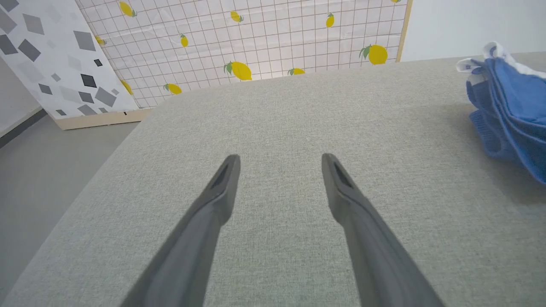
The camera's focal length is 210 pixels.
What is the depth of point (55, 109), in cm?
111.6
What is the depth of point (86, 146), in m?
1.06
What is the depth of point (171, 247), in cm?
6.0
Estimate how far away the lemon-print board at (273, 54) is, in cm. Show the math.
Real size ≈ 127.1 cm
Edges: (105, 54), (398, 54)
Size in pixels = 398 − 105 = 293 px
Depth = focal length × real size ÷ size in pixels = 210 × 127.1 ÷ 293 = 91.1 cm
